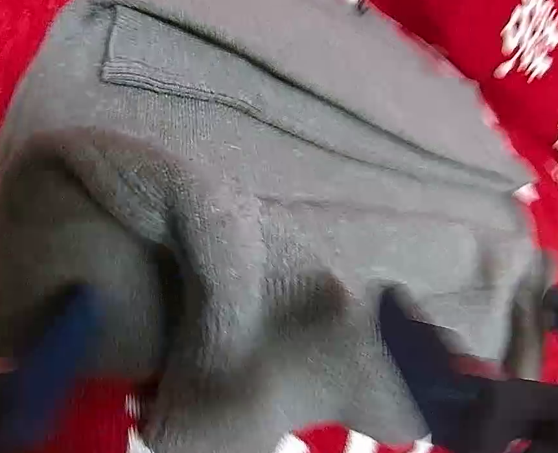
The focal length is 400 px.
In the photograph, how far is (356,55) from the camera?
27.2 cm

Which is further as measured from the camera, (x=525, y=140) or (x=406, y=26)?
(x=525, y=140)

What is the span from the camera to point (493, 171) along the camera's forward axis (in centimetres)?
31.9

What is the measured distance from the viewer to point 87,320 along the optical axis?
0.10 metres

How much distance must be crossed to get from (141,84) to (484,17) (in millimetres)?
523

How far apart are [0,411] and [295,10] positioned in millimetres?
290

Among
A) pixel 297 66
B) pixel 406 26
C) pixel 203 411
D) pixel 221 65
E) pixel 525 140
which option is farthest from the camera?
pixel 525 140

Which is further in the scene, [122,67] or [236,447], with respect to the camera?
[122,67]

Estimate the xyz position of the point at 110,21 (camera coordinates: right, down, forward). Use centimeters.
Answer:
(-7.6, -9.3, 15.3)

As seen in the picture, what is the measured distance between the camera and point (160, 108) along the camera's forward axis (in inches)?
6.31

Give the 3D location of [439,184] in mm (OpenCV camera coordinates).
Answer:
(118, -28, 275)

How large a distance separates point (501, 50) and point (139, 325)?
63.3 cm

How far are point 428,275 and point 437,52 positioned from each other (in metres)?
0.45

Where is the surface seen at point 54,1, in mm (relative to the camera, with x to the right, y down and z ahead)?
(-117, -117, 162)

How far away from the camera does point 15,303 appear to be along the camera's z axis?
0.306 ft

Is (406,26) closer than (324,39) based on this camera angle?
No

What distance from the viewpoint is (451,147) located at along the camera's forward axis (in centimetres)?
28.6

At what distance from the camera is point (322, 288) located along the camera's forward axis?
13.8cm

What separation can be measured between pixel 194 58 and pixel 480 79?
0.57 meters

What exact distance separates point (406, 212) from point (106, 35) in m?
0.19

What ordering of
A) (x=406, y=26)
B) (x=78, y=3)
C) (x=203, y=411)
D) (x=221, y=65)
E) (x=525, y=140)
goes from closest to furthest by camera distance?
(x=203, y=411), (x=78, y=3), (x=221, y=65), (x=406, y=26), (x=525, y=140)

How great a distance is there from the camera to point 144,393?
13.2 centimetres

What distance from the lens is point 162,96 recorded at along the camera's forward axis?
0.16 meters
